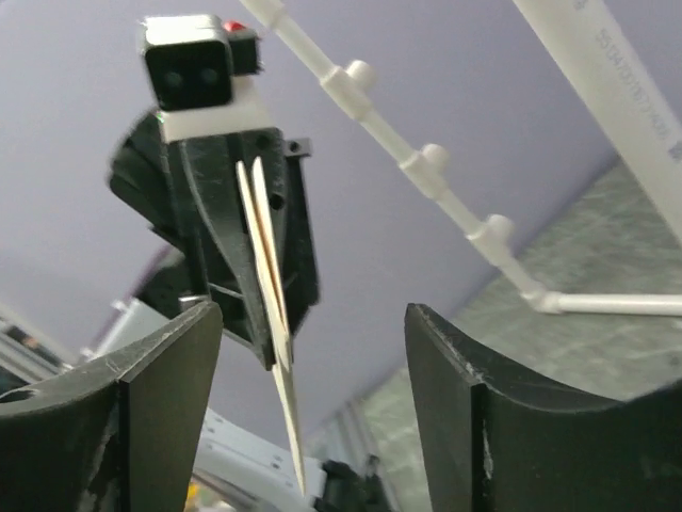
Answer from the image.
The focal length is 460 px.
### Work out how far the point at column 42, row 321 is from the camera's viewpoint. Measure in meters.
0.800 m.

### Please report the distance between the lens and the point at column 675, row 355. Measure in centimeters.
The point at column 675, row 355 sits about 54.2 cm away.

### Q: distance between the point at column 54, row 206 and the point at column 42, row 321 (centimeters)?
Around 21.1 cm.

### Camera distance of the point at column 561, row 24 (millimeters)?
The depth is 183 mm.

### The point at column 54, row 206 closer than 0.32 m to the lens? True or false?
False

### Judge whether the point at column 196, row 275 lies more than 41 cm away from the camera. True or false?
False

